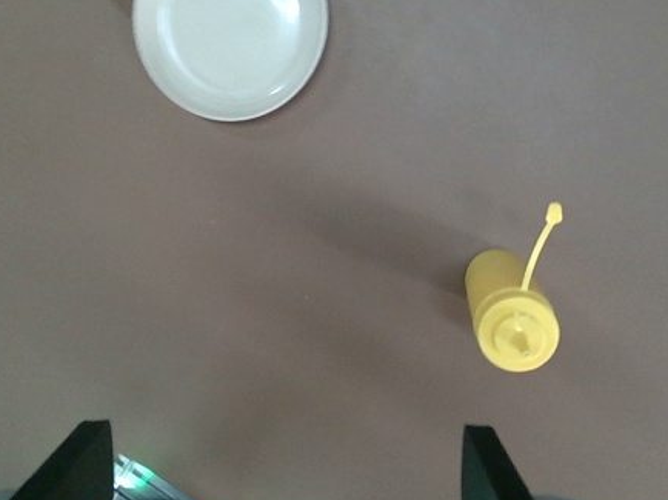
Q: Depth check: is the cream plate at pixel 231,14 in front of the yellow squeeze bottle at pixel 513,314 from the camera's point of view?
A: no
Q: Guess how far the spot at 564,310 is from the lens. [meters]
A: 0.619 m
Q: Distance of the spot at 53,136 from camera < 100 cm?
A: yes
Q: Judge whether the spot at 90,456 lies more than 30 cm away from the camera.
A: no
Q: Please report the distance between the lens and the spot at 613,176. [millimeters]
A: 581 mm
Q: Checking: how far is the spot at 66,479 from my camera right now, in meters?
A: 0.126 m
